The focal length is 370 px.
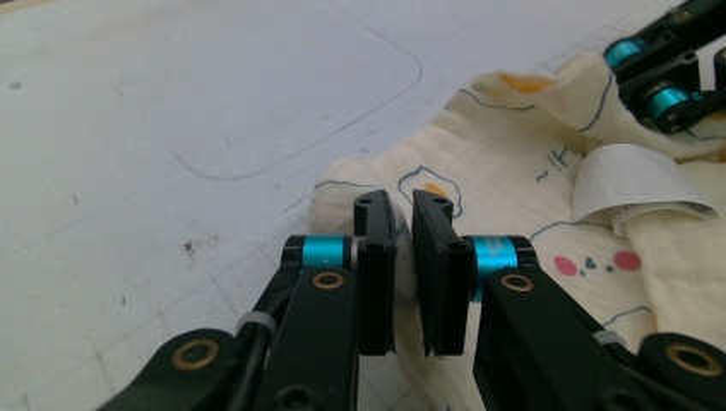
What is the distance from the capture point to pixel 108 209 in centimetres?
15.1

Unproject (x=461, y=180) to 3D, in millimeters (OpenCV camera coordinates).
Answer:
(43, -11, 163)

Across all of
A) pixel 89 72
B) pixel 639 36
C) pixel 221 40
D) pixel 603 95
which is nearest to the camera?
pixel 603 95

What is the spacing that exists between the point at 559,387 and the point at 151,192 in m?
0.161

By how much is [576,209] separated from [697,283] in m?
0.045

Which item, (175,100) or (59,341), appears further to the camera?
(175,100)

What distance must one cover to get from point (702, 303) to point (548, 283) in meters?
0.069

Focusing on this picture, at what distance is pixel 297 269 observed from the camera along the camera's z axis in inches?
3.19

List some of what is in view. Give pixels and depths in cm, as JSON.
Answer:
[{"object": "white care label", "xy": [636, 182], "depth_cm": 12.7}]

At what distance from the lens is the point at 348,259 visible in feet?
0.273

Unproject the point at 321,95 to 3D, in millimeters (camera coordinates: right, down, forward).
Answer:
(-23, -60, 201)

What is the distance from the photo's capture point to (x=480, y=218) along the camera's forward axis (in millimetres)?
146

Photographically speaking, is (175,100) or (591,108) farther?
(175,100)

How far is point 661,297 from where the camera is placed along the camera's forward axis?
0.106 metres

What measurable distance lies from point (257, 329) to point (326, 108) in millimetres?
149

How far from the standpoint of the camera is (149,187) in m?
0.158

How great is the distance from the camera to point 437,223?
90mm

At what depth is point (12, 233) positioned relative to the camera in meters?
0.143
